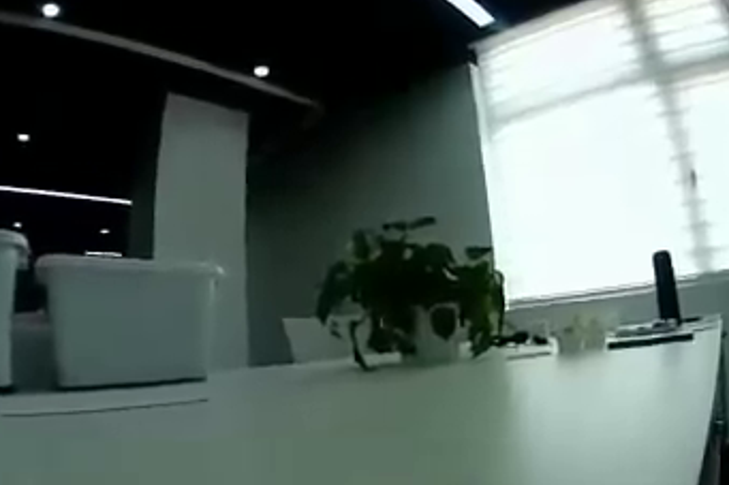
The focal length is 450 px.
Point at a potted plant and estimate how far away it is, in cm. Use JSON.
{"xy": [415, 293], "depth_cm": 94.8}
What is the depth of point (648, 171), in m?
2.087
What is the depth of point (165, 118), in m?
2.645
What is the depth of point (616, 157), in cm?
219.4
